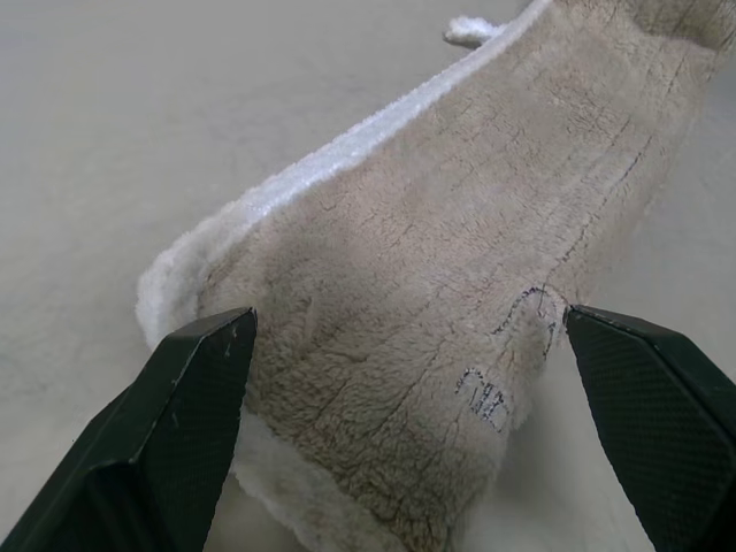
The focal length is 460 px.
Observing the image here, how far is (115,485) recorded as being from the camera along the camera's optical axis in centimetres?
5.7

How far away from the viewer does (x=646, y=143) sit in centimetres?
16.1

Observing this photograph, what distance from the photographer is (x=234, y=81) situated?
197mm

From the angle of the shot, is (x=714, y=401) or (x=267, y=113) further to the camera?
(x=267, y=113)

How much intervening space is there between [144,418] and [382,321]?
5.7 cm

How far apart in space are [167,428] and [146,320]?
0.054m

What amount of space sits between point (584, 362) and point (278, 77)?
17.5 centimetres

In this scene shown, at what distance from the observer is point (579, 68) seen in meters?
0.168

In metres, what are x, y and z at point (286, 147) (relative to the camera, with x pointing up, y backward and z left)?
(0.047, -0.166, 0.030)

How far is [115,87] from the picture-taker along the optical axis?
183 mm

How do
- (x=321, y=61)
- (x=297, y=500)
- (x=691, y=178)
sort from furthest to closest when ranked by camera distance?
(x=321, y=61)
(x=691, y=178)
(x=297, y=500)

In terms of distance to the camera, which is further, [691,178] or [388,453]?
[691,178]

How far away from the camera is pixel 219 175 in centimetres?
15.6

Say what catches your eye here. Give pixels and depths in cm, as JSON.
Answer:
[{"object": "small printed logo", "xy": [496, 390], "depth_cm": 9.9}]

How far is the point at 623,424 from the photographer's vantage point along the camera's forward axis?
81 millimetres

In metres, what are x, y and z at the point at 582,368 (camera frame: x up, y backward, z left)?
(-0.019, -0.093, -0.044)

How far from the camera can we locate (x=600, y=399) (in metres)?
0.089

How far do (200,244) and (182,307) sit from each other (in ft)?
0.051
